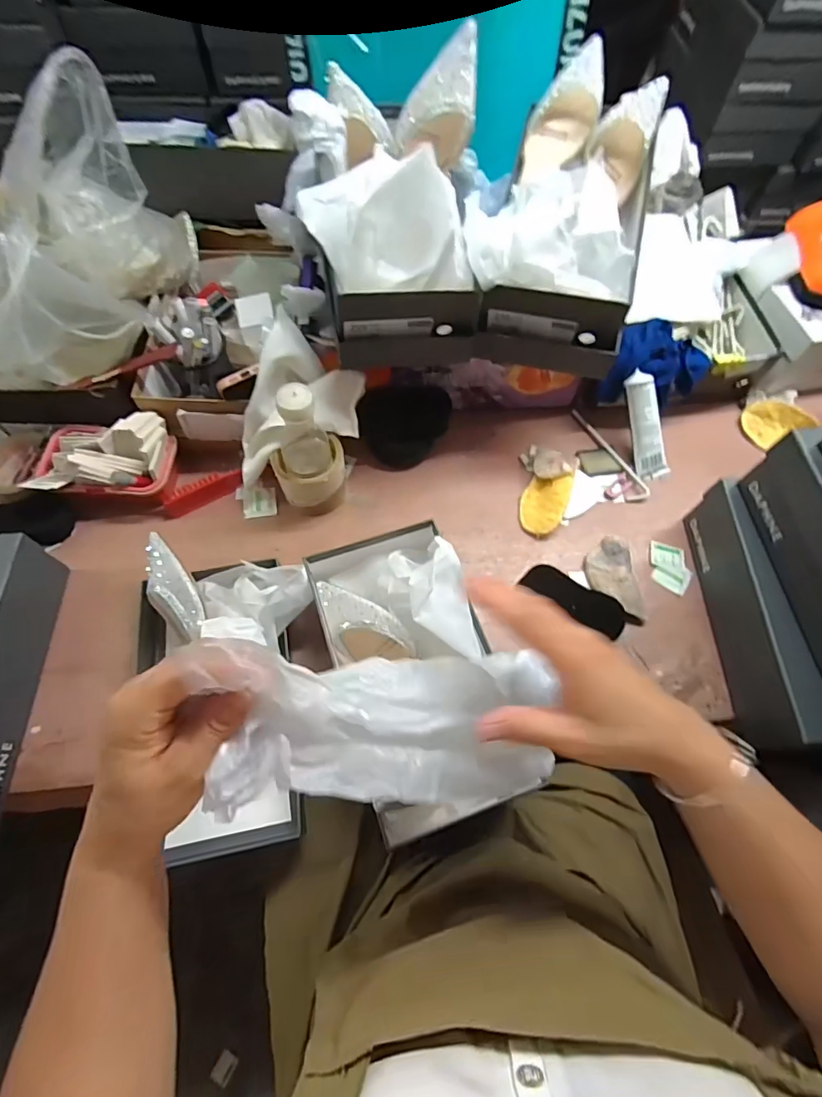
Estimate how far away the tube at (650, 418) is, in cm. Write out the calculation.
Edges: (635, 371), (655, 480)
Actual span ≈ 15.4 cm
Apparent span = √((655 - 635)² + (480 - 371)²) = 111 px
Focal length ≈ 480 px
Depth = focal length · actual span / apparent span = 480 · 15.4 / 111 = 66.6 cm
